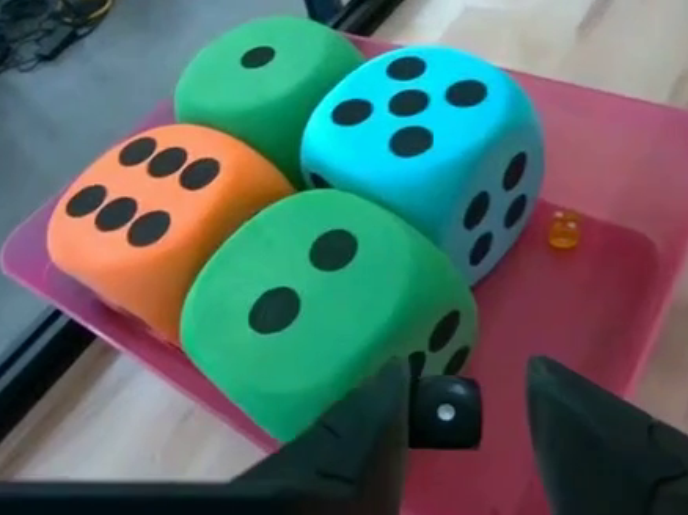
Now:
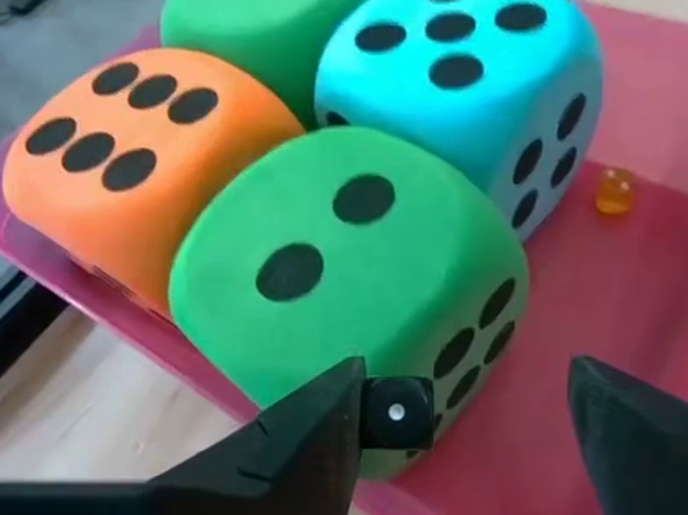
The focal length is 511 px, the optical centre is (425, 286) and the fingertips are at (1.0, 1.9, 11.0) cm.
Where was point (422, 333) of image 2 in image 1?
[377, 357]
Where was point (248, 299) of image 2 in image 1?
[241, 332]
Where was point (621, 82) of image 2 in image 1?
[563, 138]
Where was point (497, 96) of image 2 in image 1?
[444, 160]
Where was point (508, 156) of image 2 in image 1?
[456, 208]
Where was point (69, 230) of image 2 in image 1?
[101, 278]
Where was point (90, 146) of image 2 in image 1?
[117, 209]
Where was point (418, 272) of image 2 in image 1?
[374, 307]
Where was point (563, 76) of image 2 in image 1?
[500, 141]
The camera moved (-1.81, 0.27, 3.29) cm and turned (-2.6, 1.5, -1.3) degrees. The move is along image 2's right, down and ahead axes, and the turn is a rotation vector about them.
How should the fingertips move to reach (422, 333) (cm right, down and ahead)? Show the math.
Match in image 1: (377, 357)
Lens distortion: small
With the camera's turn undone = (377, 357) rotated by (2.6, -1.5, 1.3) degrees = (362, 332)
Parallax in x = 362 - 422 = -60 px
Pixels from centre = 362 - 425 = -63 px
Depth = (focal length · move right - pixels from centre · move ahead) / parallax = (511 · (-1.81) - (-63) · 3.29) / (-60) = (-924.91 - (-207.27)) / (-60) = -717.64 / (-60) = 12.0 cm
Right of the camera = (x - centre x) · depth / focal length = (422 - 425) · 12.0 / 511 = -0.1 cm
Down from the camera = (y - centre y) · depth / focal length = (333 - 286) · 12.0 / 511 = 1.1 cm
Offset = (right, down, depth) - fingertips = (-0.1, 1.1, 12.0) - (1.0, 1.9, 11.0) = (-1.1, -0.8, 1.0) cm
Between the fingers? maybe
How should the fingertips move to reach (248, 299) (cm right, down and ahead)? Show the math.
Match in image 1: (241, 332)
Lens distortion: small
With the camera's turn undone = (241, 332) rotated by (2.6, -1.5, 1.3) degrees = (226, 305)
Parallax in x = 226 - 248 = -22 px
Pixels from centre = 226 - 425 = -199 px
Depth = (focal length · move right - pixels from centre · move ahead) / parallax = (511 · (-1.81) - (-199) · 3.29) / (-22) = (-924.91 - (-654.71)) / (-22) = -270.2 / (-22) = 12.3 cm
Right of the camera = (x - centre x) · depth / focal length = (248 - 425) · 12.3 / 511 = -4.3 cm
Down from the camera = (y - centre y) · depth / focal length = (299 - 286) · 12.3 / 511 = 0.3 cm
Offset = (right, down, depth) - fingertips = (-4.3, 0.3, 12.3) - (1.0, 1.9, 11.0) = (-5.3, -1.6, 1.3) cm
Between the fingers? no
